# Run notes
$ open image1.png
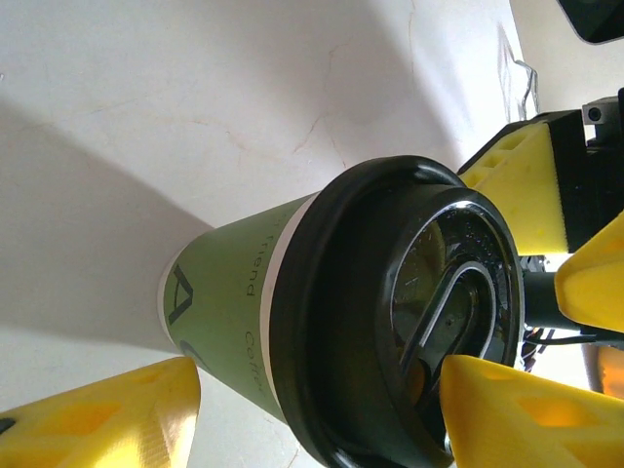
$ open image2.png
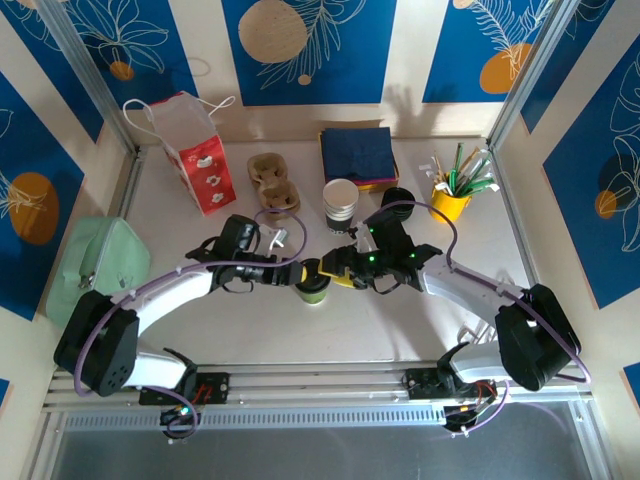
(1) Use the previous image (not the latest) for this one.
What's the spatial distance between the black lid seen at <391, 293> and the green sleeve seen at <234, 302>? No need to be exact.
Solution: 0.05 metres
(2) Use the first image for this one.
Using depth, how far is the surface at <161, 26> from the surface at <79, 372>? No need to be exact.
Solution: 0.16 metres
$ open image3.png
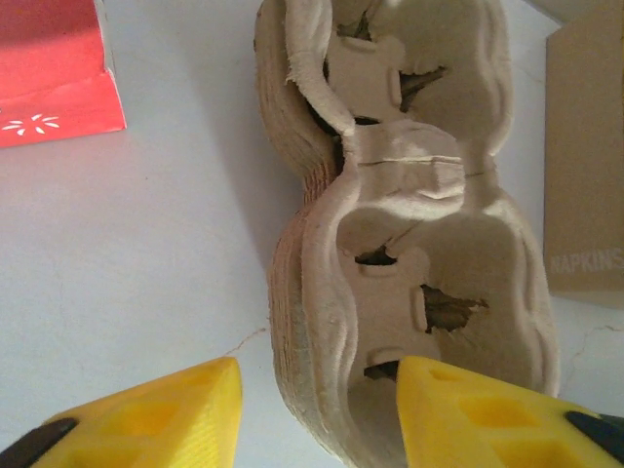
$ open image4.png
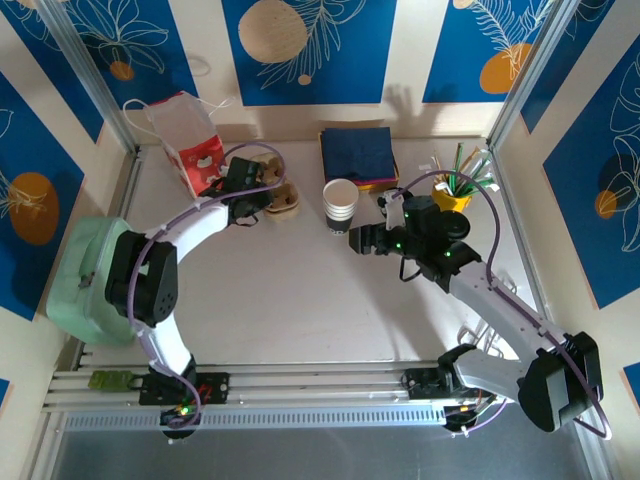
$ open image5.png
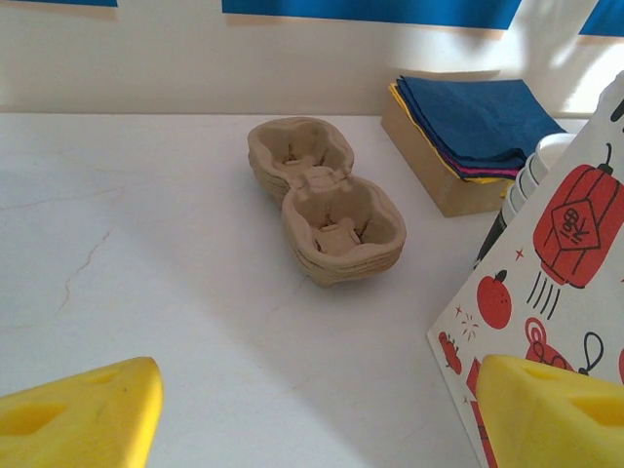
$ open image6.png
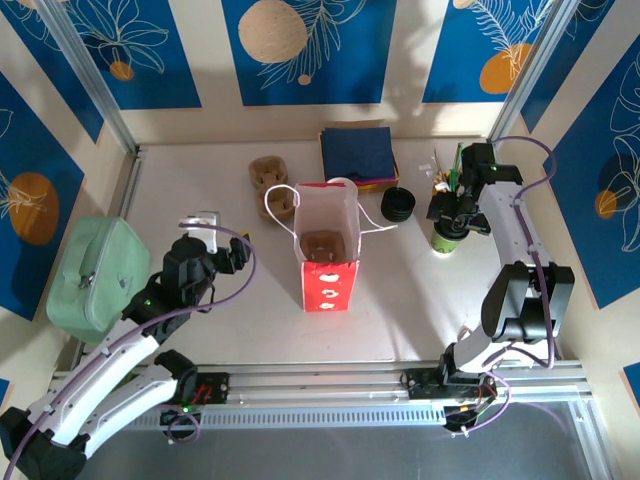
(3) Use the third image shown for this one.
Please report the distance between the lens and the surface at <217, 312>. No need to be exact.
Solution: 0.19 metres
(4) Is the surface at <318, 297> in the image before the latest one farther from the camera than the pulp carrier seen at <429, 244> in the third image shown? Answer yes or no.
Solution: yes
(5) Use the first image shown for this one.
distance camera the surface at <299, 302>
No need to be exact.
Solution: 0.08 metres
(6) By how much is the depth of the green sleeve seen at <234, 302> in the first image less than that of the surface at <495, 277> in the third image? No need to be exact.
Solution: 0.05 metres
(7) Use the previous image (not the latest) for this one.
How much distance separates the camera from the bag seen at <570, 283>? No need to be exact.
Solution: 0.20 metres
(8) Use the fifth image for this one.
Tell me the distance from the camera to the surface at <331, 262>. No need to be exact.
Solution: 0.32 metres
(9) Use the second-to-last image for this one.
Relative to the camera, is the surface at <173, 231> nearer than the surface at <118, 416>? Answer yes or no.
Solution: no
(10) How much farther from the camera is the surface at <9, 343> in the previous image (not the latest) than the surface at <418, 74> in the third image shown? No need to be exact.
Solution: 0.12 metres
